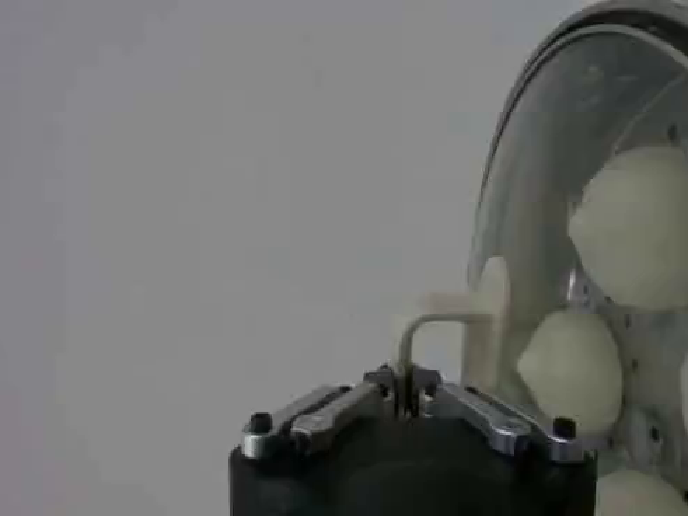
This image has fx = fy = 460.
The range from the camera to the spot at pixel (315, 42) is 0.49 m.
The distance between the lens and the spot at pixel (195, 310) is 0.55 m.
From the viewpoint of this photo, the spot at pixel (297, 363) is 0.57 m away.
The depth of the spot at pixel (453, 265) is 0.54 m.
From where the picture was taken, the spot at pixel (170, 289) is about 0.55 m away.
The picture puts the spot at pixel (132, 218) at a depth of 0.53 m.
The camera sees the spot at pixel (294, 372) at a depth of 0.57 m.
